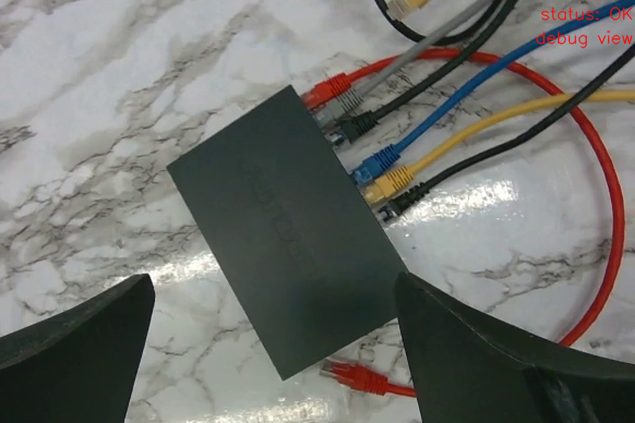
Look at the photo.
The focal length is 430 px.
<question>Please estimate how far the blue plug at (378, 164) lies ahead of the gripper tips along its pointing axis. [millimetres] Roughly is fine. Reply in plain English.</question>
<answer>Something like 121 millimeters.</answer>
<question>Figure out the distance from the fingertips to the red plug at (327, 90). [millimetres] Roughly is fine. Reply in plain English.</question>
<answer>173 millimeters, roughly.</answer>
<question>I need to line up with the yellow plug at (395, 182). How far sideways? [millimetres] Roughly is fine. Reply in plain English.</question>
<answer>73 millimeters to the right.</answer>
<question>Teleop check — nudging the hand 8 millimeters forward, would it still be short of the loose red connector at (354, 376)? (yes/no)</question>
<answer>Yes</answer>
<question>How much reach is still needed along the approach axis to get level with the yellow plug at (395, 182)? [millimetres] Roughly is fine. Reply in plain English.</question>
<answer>Approximately 112 millimeters.</answer>
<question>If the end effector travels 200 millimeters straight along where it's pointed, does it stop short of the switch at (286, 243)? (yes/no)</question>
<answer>No</answer>
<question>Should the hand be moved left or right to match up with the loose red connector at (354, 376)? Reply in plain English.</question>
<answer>Right for the loose red connector at (354, 376).</answer>
